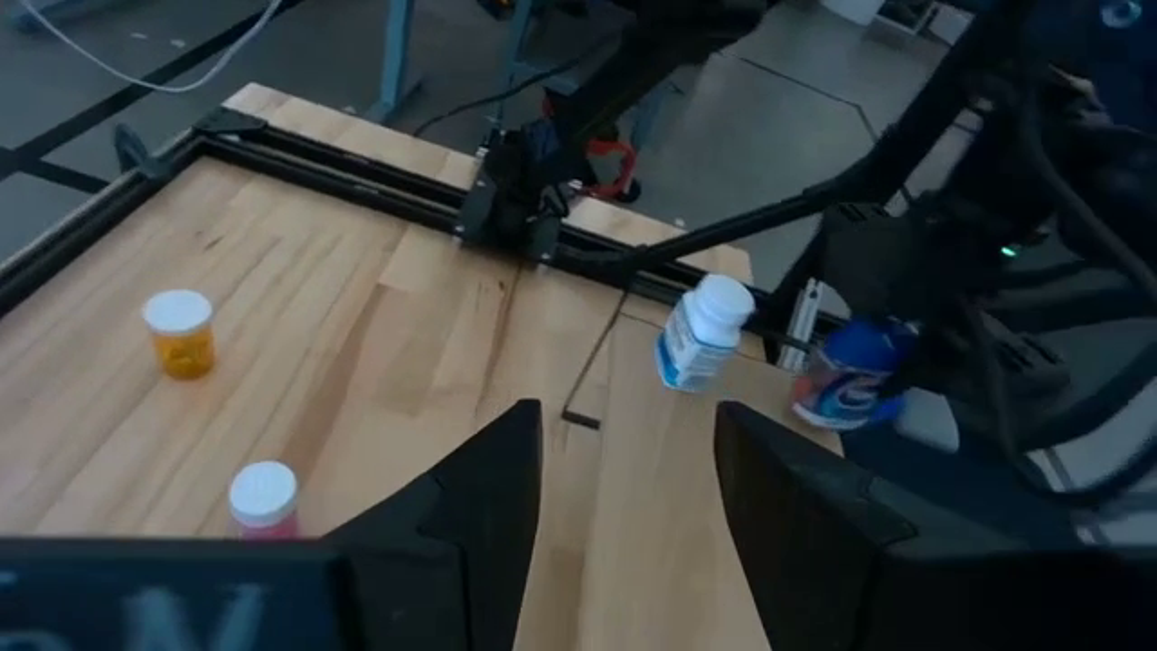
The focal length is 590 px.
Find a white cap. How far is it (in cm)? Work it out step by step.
Location: (263, 490)
Opposite edges: (263, 462), (263, 527)
Size in the image = 527 - 462 = 65 px
Physical size ≈ 4.2 cm
Distance = focal length · physical size / size in the image = 590 · 4.2 / 65 = 38.1 cm
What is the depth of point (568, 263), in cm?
74.7
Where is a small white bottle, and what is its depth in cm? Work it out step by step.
Location: (696, 344)
Opposite edges: (672, 388), (732, 278)
Size in the image = √((732 - 672)² + (388 - 278)²) = 125 px
Physical size ≈ 9.3 cm
Distance = focal length · physical size / size in the image = 590 · 9.3 / 125 = 43.9 cm
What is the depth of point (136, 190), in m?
0.604
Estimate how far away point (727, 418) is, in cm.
10.4
